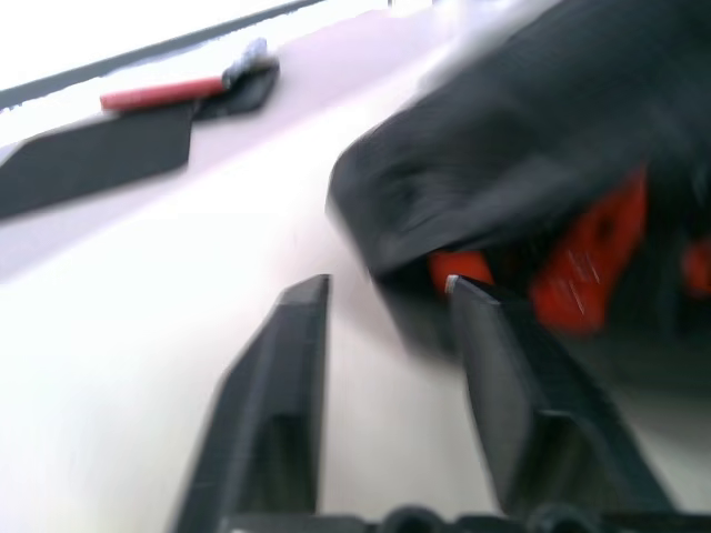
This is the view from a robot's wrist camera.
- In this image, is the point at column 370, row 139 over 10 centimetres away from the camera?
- Yep.
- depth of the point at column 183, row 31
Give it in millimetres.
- 864 millimetres.
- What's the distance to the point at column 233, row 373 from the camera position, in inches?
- 2.9 inches.
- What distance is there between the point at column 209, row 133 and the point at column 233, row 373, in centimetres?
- 37.9 centimetres.
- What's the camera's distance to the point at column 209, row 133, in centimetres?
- 40.5 centimetres.
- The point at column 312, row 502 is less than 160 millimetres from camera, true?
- Yep.
